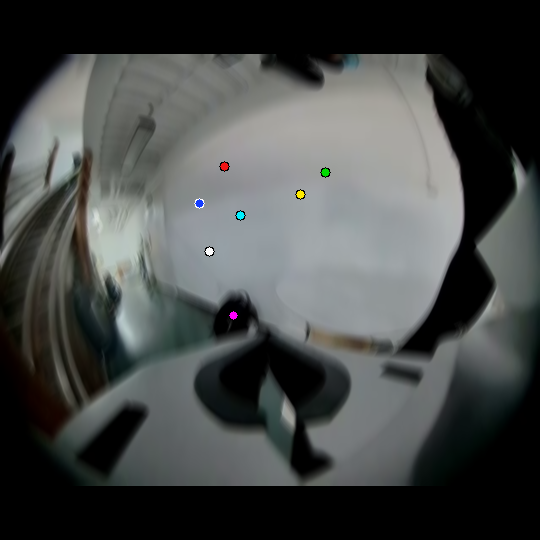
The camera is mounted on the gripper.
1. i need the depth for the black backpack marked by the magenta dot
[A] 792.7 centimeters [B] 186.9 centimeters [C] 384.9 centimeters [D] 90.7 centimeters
D
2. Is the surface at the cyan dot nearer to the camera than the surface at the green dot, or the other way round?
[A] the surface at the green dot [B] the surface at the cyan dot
A
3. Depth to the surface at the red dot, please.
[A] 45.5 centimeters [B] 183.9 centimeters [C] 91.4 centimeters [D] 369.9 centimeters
C
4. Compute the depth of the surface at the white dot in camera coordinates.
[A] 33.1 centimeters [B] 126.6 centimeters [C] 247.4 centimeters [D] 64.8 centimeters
B
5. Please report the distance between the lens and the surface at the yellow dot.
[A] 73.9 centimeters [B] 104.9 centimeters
A
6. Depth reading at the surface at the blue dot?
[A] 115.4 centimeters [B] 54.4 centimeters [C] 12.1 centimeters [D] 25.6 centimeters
A
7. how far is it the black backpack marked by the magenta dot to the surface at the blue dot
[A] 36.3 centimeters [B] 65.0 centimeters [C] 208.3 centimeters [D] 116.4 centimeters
D
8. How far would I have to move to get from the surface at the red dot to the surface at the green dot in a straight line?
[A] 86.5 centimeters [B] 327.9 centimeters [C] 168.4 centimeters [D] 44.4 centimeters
A
